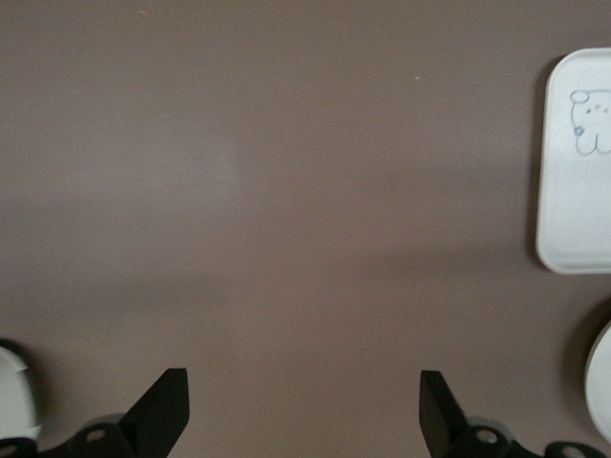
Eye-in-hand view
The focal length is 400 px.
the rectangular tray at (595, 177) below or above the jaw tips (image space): above
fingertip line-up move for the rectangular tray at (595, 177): 28.2 cm to the right / 11.1 cm up
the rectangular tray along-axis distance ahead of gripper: 24.6 cm
